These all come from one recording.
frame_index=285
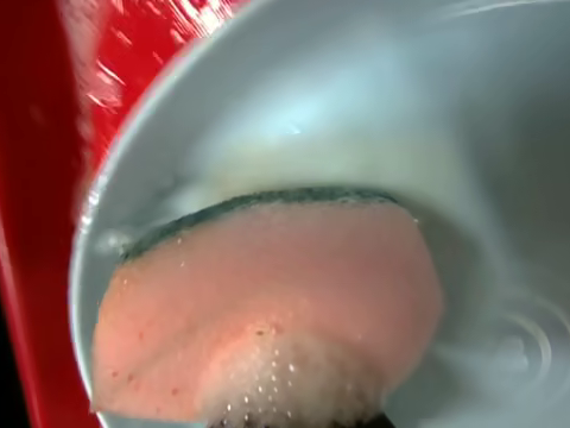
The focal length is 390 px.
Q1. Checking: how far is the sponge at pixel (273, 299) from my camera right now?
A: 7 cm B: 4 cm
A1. A

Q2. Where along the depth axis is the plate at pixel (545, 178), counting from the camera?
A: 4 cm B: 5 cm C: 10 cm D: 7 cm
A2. D

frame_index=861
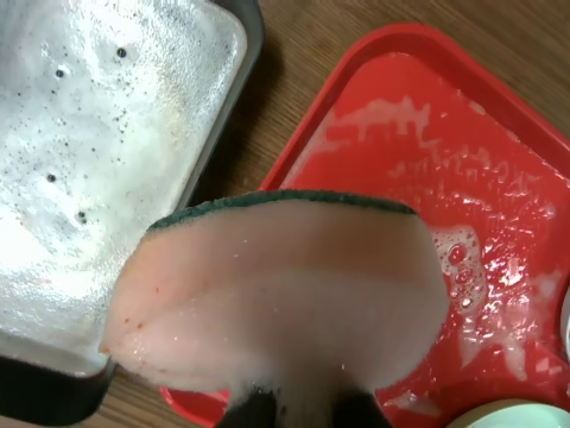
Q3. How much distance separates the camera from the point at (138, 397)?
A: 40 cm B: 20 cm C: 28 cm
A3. C

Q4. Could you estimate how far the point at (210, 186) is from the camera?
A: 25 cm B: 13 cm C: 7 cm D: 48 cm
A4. A

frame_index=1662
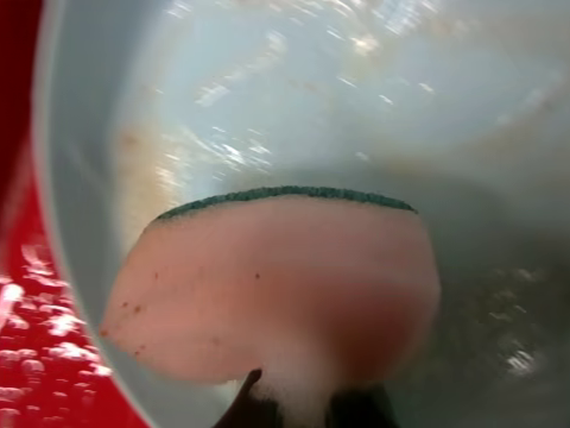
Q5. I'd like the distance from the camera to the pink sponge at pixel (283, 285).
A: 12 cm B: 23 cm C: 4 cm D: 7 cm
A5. D

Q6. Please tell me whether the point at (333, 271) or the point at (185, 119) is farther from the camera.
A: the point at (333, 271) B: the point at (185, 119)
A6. B

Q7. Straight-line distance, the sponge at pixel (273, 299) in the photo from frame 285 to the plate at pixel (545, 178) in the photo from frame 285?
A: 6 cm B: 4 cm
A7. A

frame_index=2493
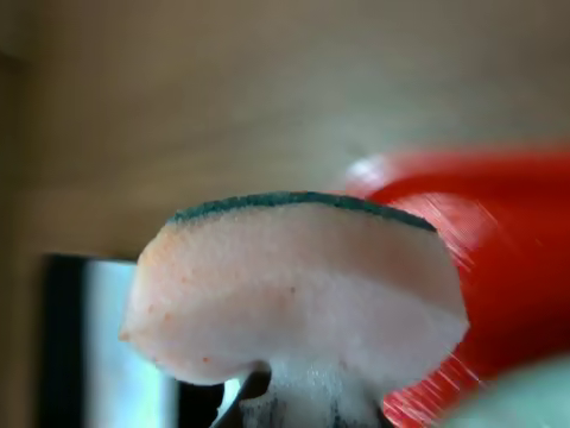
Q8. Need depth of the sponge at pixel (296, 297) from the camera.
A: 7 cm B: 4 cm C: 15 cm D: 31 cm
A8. A

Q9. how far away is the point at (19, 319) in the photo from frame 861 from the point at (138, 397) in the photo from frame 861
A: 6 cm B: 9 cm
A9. B

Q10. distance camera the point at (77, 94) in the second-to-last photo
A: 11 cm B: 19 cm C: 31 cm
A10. A

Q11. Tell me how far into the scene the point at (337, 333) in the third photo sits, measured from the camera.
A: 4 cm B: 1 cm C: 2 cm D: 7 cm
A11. D

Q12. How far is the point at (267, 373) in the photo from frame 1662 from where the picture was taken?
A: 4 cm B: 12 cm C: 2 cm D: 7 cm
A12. D

